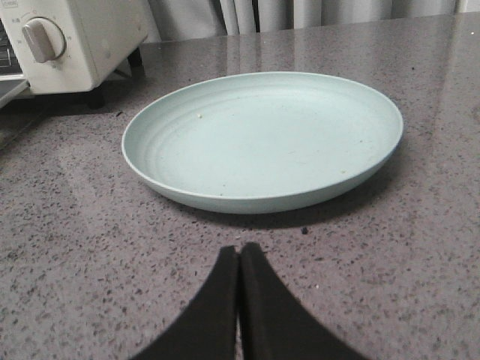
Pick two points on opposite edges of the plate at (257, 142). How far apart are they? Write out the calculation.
Real span: about 18.5 cm
Edges: (123, 152), (401, 132)
Span in the image = sqrt((401 - 123)^2 + (152 - 132)^2) = 279 px
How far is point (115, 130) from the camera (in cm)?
34.9
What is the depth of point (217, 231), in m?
0.216
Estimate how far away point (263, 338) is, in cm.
6.6
